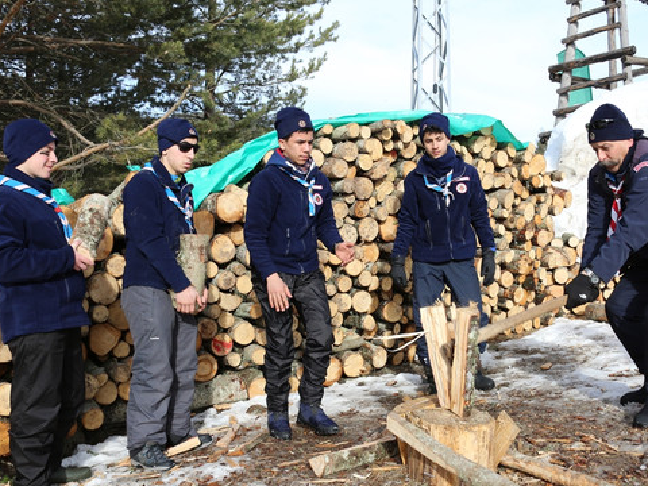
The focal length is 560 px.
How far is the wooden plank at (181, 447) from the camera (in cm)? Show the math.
Edge pixels: (166, 454), (199, 439)
True span ≈ 23.4 cm
Span in the image = √((199 - 166)² + (454 - 439)²) = 36 px
Distance = focal length · true span / span in the image = 560 · 23.4 / 36 = 364.0 cm
